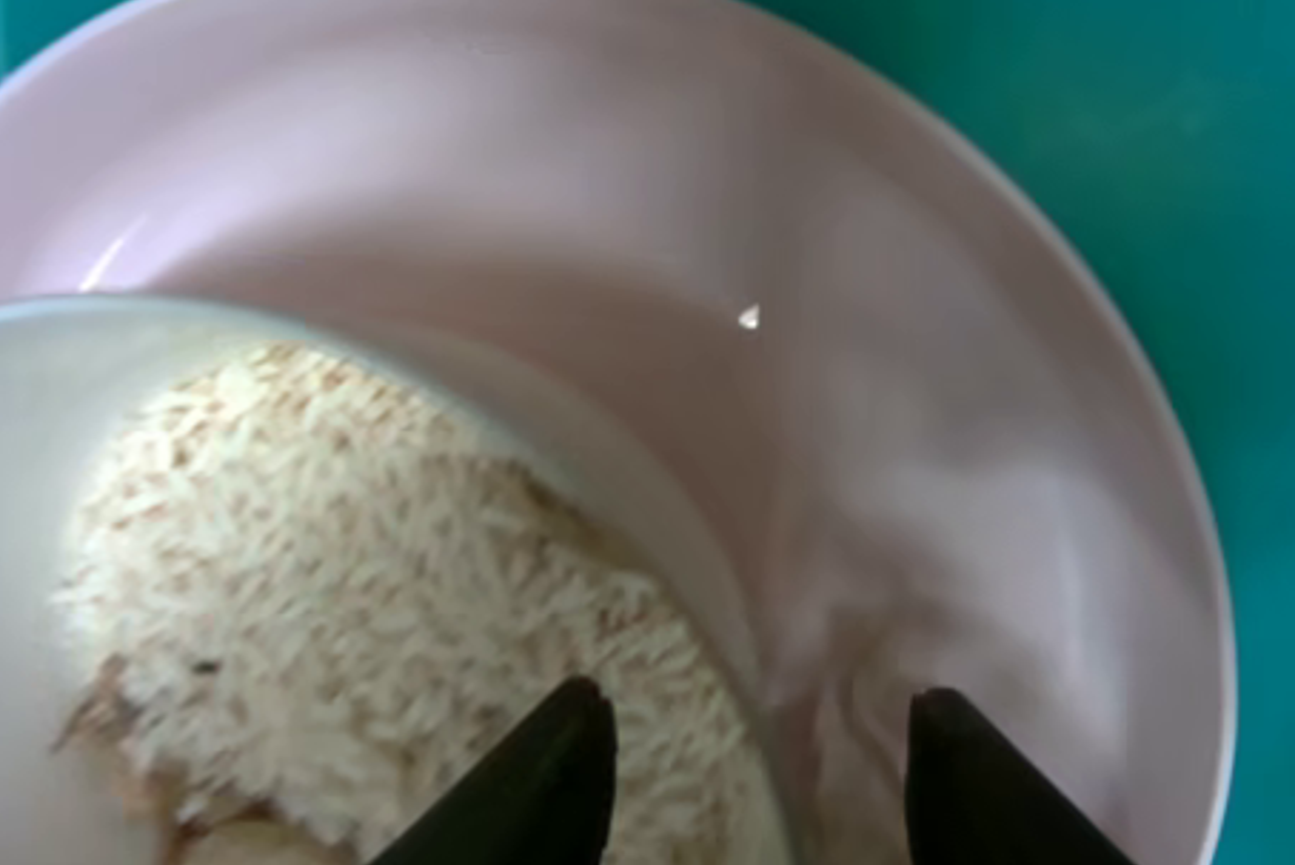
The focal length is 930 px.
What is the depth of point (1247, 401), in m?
0.12
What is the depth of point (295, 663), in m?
0.12
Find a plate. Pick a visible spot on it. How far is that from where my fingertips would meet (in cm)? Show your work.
Where the fingertips would meet: at (755, 726), depth ≈ 9.5 cm
Plate: at (486, 141), depth ≈ 11.5 cm
Ahead = object depth − fingertip depth = 11.5 − 9.5 = 2.0 cm
Right of the fingertips ≈ -3.4 cm
Down from the fingertips ≈ -6.6 cm
Straight-line distance = √(ahead² + right² + down²) = √(2.0² + (-3.4)² + (-6.6)²) = 7.7 cm
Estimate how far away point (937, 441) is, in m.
0.12
